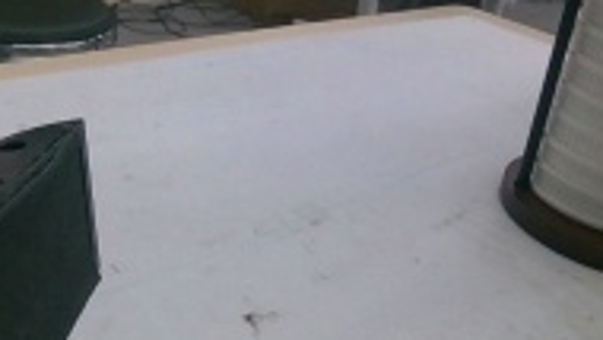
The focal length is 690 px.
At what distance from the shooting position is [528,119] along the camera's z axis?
1.566ft

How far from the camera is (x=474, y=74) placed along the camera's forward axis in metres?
0.548

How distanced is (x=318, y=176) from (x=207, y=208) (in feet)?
0.224

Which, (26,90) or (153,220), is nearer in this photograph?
(153,220)

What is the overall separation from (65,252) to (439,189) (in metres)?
0.289

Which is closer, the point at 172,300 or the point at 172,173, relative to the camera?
the point at 172,300

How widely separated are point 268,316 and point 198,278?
0.033 meters

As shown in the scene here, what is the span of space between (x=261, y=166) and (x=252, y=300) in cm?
10.8

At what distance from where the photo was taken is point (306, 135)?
1.298 ft

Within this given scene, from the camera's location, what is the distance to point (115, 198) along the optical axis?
0.306m

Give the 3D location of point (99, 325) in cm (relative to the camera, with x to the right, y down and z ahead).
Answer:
(-6.8, 5.3, 23.5)

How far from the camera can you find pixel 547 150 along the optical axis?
336 millimetres

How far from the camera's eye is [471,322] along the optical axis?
26.6 centimetres

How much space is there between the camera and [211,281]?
10.41 inches

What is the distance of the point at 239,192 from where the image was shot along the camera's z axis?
328 mm

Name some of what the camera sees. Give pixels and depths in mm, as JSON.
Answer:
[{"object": "mat", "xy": [296, 249], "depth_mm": 292}]

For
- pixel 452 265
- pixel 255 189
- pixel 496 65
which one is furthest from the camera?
pixel 496 65

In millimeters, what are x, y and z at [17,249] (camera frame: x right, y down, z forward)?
(-32, 9, 78)
